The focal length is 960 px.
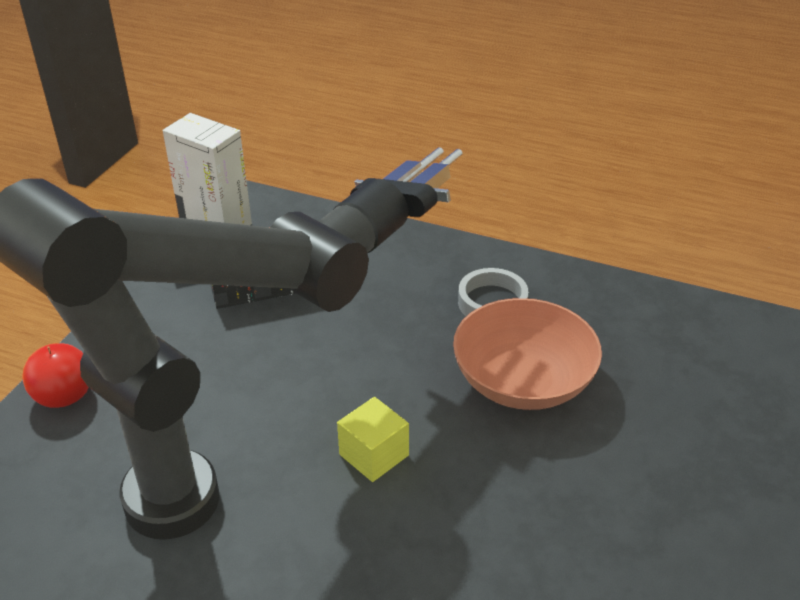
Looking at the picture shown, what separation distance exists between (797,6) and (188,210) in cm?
313.0

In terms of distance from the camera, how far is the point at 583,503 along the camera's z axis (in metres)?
1.05

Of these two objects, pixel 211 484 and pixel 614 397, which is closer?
pixel 211 484

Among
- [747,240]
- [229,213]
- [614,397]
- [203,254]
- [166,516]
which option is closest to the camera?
[203,254]

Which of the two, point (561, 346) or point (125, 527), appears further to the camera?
point (561, 346)

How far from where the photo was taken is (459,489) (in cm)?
106.4

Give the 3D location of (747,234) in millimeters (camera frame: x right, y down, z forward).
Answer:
(940, -177, 2589)

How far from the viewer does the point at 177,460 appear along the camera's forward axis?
978mm

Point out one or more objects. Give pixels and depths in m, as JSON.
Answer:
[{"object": "block", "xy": [373, 438], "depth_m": 1.047}, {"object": "box", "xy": [207, 170], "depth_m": 1.343}]

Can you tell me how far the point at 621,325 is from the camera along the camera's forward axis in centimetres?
127.2

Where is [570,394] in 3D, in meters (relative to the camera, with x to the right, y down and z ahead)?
(0.197, 0.109, 1.103)

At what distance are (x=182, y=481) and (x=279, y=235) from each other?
28.3 cm

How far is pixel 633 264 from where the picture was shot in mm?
2491

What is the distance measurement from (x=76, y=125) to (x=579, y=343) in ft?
6.31

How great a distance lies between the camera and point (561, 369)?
3.936 ft

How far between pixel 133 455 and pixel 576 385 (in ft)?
1.71

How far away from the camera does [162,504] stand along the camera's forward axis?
100.7cm

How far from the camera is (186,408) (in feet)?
3.06
